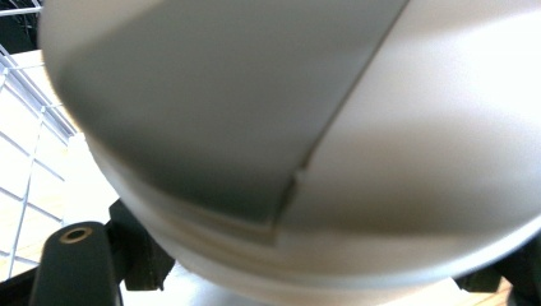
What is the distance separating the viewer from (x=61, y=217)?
143 mm

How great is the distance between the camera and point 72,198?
147 mm

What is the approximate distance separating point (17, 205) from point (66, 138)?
4.6cm

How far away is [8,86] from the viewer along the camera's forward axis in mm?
140

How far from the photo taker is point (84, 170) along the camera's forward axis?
0.16m

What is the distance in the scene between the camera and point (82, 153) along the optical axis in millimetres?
162

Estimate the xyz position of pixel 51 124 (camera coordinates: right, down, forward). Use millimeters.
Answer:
(-131, -17, 164)

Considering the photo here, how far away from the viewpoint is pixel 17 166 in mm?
174

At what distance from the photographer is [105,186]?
0.15 m

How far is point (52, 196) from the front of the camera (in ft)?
0.52

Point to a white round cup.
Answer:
(332, 139)

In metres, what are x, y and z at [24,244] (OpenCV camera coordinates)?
(-0.130, 0.048, 0.146)
